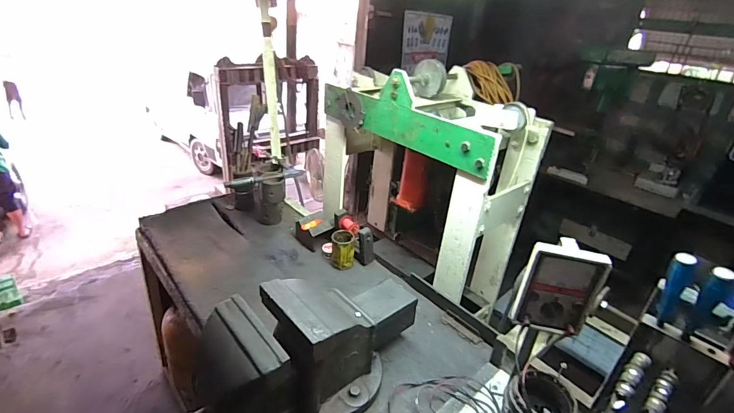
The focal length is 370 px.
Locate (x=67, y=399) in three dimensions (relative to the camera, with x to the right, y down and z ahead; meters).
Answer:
(-1.313, 0.847, 1.640)

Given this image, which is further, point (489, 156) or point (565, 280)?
point (489, 156)

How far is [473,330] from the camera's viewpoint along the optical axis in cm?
106.8

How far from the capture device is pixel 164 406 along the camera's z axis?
164.1cm

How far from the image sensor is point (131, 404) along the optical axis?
1652 millimetres

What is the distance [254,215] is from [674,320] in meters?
1.342

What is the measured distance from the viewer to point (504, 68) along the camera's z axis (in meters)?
1.300

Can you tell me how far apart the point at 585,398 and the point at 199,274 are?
1.113 m

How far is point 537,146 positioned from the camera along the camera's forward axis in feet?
3.989

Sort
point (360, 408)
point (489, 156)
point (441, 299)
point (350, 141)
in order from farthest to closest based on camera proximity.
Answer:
point (350, 141)
point (441, 299)
point (489, 156)
point (360, 408)

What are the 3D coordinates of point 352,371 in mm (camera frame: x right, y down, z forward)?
(-33, 368, 834)

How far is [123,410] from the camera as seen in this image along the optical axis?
1.621m

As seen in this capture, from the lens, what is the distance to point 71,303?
6.914 feet

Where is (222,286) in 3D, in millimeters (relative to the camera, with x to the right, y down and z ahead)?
(-447, 247, 1158)

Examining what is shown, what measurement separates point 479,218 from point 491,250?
43.3cm

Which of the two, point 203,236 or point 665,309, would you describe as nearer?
point 665,309

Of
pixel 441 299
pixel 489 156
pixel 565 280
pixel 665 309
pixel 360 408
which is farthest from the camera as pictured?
pixel 441 299

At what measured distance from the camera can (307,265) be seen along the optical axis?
1272mm

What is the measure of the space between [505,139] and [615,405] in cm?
90.2

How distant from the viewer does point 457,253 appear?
1.206 m

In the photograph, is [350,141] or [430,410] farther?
[350,141]

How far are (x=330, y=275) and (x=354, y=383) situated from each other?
1.455ft

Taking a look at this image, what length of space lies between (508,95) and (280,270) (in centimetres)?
97.2
